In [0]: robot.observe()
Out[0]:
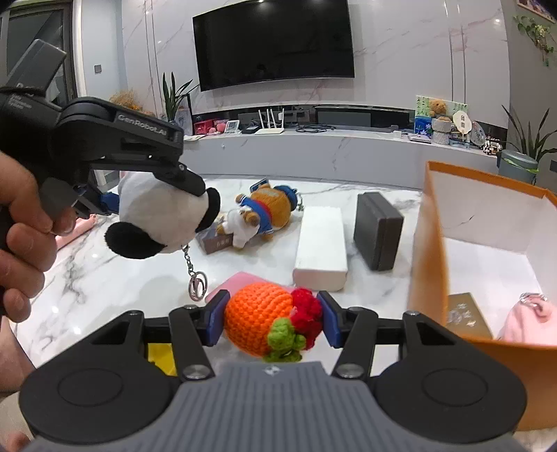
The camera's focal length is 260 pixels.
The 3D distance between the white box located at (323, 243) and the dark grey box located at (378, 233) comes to 7.0 cm.
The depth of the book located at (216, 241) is 35.3 cm.
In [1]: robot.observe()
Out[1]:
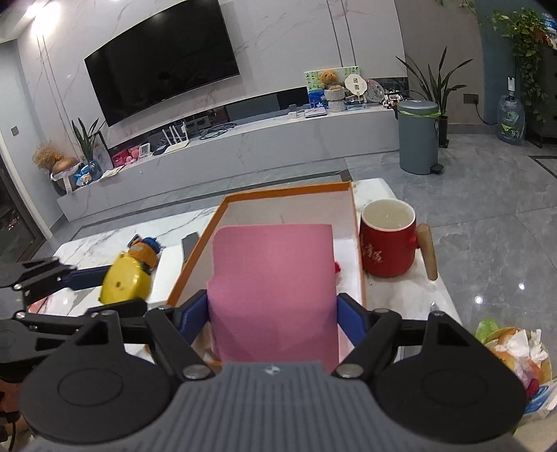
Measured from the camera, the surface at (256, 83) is 164.0 cm away.
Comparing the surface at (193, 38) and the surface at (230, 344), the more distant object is the surface at (193, 38).
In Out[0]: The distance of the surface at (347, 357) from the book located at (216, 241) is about 30.6 cm.
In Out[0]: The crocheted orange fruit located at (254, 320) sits 10.7 cm from the camera.
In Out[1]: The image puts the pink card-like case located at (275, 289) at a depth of 11.7 cm.
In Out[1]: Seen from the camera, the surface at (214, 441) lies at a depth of 3.4 cm.
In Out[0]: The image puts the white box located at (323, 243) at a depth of 30.3 cm.
